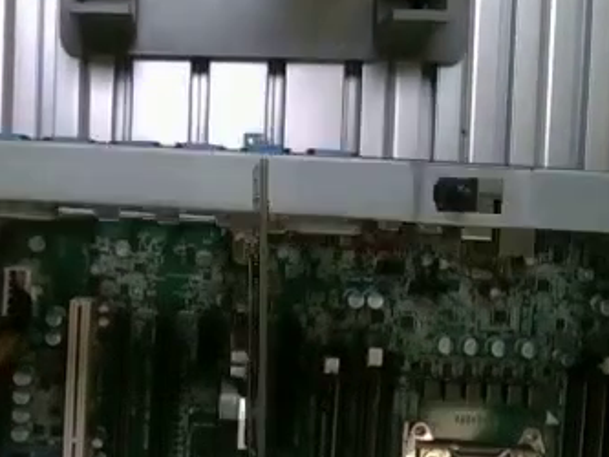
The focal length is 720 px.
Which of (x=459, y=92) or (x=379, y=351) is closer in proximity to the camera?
(x=379, y=351)

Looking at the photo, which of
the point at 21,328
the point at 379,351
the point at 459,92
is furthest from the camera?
the point at 459,92

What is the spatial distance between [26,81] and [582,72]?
28.9 centimetres

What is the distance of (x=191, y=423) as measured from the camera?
348 millimetres

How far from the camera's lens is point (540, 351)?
0.375m

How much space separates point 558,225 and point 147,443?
22.3 centimetres

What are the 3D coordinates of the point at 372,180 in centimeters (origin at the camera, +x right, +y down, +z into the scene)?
(1.8, -1.3, 20.7)

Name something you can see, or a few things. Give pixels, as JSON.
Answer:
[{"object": "ram", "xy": [260, 355]}]

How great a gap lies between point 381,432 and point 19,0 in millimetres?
284

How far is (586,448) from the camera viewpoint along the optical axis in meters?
0.377

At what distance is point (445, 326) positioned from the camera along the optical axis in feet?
1.206

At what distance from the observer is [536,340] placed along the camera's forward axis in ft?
1.226

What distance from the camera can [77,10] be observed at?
1.042 ft

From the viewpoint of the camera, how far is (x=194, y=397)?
1.142 feet

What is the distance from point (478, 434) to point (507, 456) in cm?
1.8

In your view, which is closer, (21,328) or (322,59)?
(21,328)

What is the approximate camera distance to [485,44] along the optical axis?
0.393 metres

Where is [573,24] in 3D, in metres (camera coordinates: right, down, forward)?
(0.138, -0.106, 0.400)
